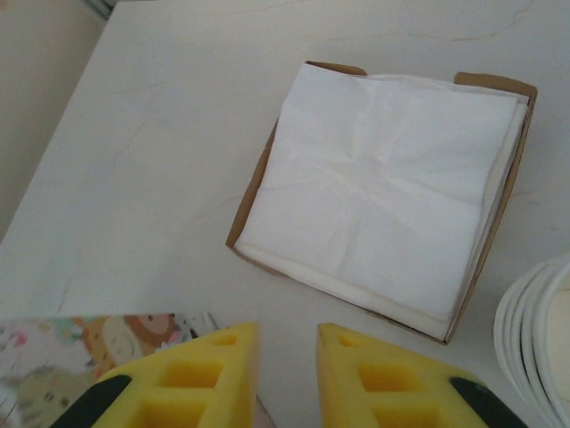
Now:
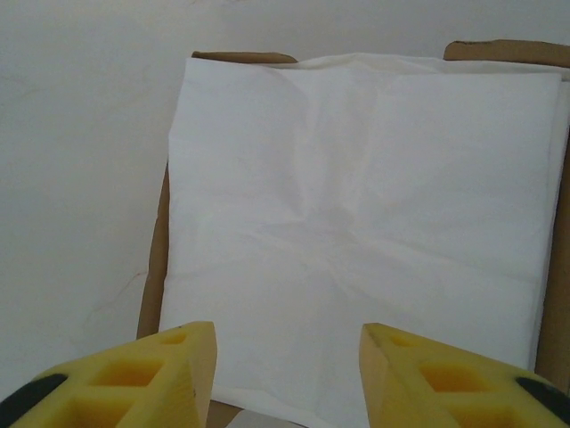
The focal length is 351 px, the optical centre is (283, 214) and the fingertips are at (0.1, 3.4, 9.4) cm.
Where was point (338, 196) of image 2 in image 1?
[376, 151]
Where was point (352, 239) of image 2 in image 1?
[379, 175]
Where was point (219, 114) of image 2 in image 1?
[315, 96]
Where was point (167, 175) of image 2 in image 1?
[276, 126]
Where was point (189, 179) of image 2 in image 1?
[288, 130]
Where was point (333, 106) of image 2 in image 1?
[383, 101]
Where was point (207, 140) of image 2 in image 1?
[305, 109]
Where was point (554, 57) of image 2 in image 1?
[513, 87]
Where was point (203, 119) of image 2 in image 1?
[305, 98]
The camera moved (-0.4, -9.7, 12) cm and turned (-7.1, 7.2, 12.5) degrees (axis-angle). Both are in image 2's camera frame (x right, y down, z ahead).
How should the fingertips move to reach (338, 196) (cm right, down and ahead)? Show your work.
In image 1: (376, 151)
Lens distortion: small
Corrected for the turn = (376, 151) rotated by (7.1, -7.2, -12.5) degrees = (312, 93)
Shift in y = 93 - 196 = -103 px
Pixels from centre = 93 - 214 = -121 px
Depth = (focal length * move down - pixels from centre * move ahead) / shift = (351 * (-9.7) - (-121) * 12) / (-103) = (-3404.7 - (-1452)) / (-103) = -1952.7 / (-103) = 19.0 cm
Right of the camera = (x - centre x) * depth / focal length = (338 - 283) * 19.0 / 351 = 3.0 cm
Down from the camera = (y - centre y) * depth / focal length = (196 - 214) * 19.0 / 351 = -1.0 cm
Offset = (right, down, depth) - fingertips = (3.0, -1.0, 19.0) - (0.1, 3.4, 9.4) = (2.9, -4.4, 9.6) cm
Would the fingertips close on that exact spot? no
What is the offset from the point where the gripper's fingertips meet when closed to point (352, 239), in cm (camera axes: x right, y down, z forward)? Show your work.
In image 1: (379, 175)
Lens distortion: small
Corrected for the turn = (379, 175) rotated by (7.1, -7.2, -12.5) degrees = (320, 117)
Shift in y = 117 - 239 = -122 px
Pixels from centre = 117 - 214 = -97 px
Depth = (focal length * move down - pixels from centre * move ahead) / shift = (351 * (-9.7) - (-97) * 12) / (-122) = (-3404.7 - (-1164)) / (-122) = -2240.7 / (-122) = 18.4 cm
Right of the camera = (x - centre x) * depth / focal length = (352 - 283) * 18.4 / 351 = 3.6 cm
Down from the camera = (y - centre y) * depth / focal length = (239 - 214) * 18.4 / 351 = 1.3 cm
Offset = (right, down, depth) - fingertips = (3.6, 1.3, 18.4) - (0.1, 3.4, 9.4) = (3.5, -2.1, 9.0) cm
Would the fingertips close on that exact spot? no
